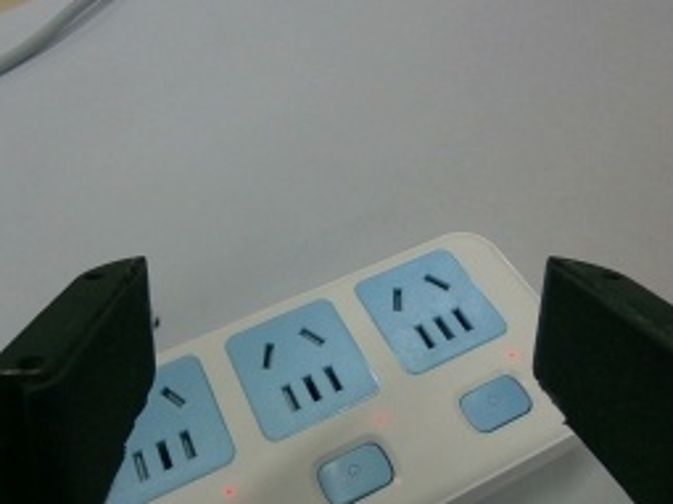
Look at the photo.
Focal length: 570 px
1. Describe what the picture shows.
Two black gripper fingers are on either side of a white and blue power strip with small red lights, lying on a pale surface with part of a cable in the top left corner.
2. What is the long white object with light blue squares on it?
a power strip
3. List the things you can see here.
power strip, grey cable, black gripper fingers, pale surface
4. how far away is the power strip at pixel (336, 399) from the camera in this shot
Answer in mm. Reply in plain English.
It's 155 mm away.
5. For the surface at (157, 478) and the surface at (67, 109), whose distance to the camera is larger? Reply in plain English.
The surface at (67, 109) is the farther one.
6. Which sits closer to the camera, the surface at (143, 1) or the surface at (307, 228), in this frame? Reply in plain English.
The surface at (307, 228) is nearer.
